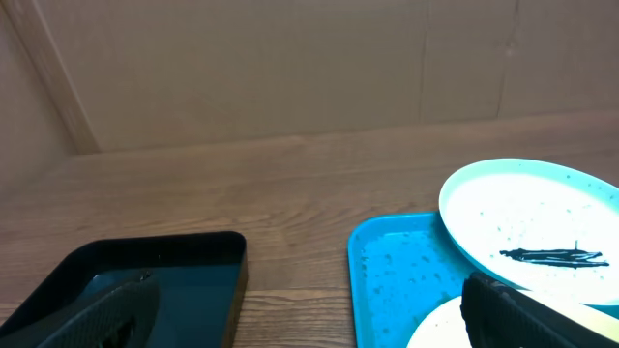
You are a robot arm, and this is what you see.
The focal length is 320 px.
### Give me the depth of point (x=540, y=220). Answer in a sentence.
The distance between the camera and point (x=540, y=220) comes out to 0.318 m.

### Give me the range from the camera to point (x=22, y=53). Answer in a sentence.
Seen from the camera, point (x=22, y=53) lies at a depth of 0.566 m.

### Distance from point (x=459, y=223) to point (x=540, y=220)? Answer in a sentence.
A string stretched from point (x=540, y=220) to point (x=459, y=223) would measure 0.085 m.

